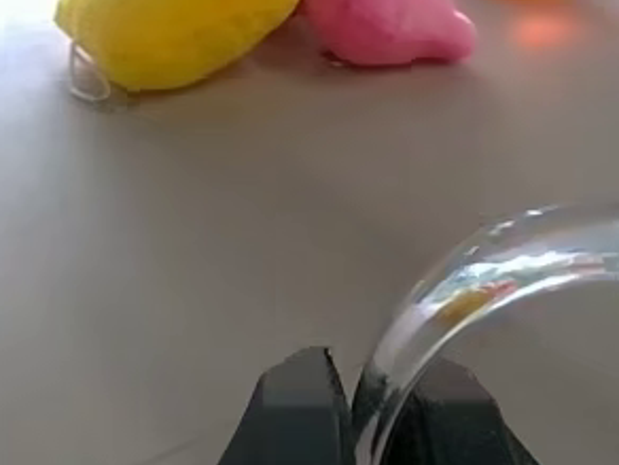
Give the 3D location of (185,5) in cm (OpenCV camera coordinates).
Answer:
(-4.8, -8.8, 33.4)

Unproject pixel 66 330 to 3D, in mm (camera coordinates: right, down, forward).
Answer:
(-67, 27, 230)

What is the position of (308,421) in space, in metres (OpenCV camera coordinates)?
(0.000, 0.017, 0.076)

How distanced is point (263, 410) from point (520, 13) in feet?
1.44

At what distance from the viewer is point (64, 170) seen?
301mm

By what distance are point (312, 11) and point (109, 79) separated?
94 millimetres

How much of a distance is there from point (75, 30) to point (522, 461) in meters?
0.31

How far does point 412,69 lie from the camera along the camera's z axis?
399mm

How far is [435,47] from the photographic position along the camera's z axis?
396 mm

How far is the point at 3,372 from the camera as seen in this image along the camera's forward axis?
0.21 metres

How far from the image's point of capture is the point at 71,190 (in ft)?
0.95

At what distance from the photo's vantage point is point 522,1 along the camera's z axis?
493 mm

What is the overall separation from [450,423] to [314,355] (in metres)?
0.02

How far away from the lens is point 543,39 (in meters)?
0.45

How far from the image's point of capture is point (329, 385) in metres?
0.08

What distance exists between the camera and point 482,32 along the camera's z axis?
446 millimetres
